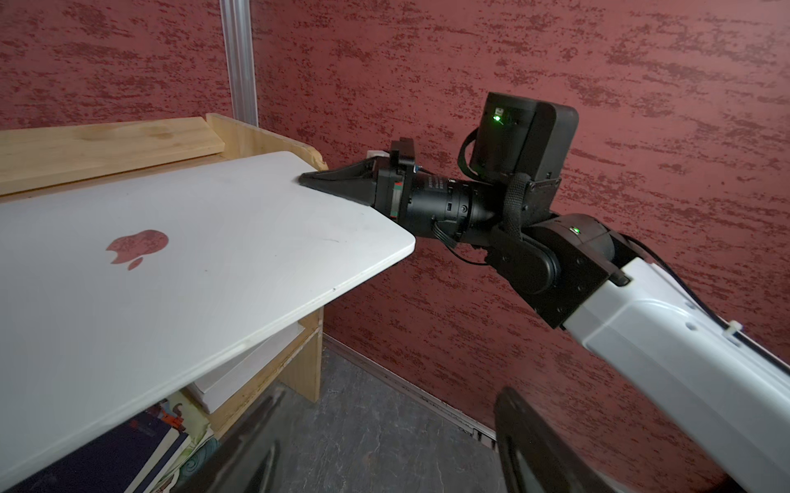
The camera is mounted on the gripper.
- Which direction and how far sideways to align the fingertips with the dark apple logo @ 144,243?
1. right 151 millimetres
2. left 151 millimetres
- 2.
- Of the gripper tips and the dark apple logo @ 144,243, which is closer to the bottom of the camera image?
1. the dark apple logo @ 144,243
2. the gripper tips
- 2.
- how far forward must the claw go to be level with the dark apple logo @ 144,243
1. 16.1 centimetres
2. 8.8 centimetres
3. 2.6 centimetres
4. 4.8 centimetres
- 2.
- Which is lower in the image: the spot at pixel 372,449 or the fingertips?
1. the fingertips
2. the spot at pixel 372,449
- 2.
